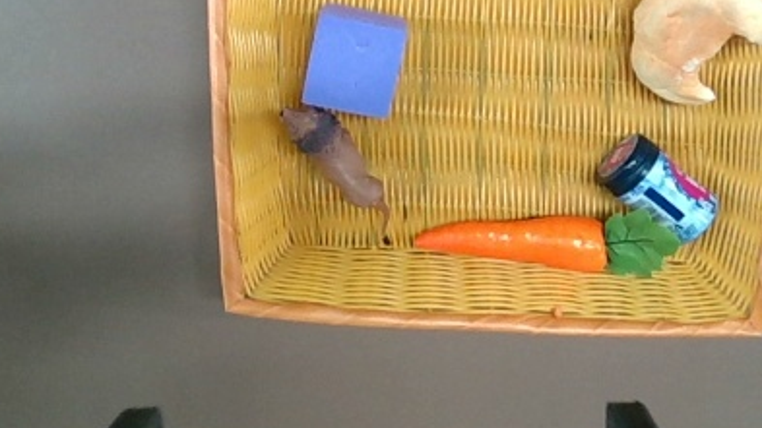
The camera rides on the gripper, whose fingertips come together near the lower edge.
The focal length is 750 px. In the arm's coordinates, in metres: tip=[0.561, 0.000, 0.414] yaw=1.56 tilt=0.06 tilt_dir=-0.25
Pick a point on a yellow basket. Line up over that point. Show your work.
Yellow basket: at (518, 86)
Spot straight below the gripper: (426, 129)
Error right in the picture ≈ 0.069 m
Error up in the picture ≈ 0.032 m
Picture right, in the arm's axes = (cos(yaw), sin(yaw)) = (cos(1.56), sin(1.56)) = (0.011, 1.000)
Picture up, in the arm's axes = (-sin(yaw), cos(yaw)) = (-1.000, 0.011)
Move = error right × picture right + error up × picture up = 0.069 × (0.011, 1.000) + 0.032 × (-1.000, 0.011) = (-0.031, 0.069) m
Goal = tip + move = (0.561, 0.000) + (-0.031, 0.069) = (0.530, 0.069) m
Distance to move = √((-0.031)² + 0.069²) = 0.076 m
Already lined up (within 0.02 m)? 0.076 ≥ 0.02, so no
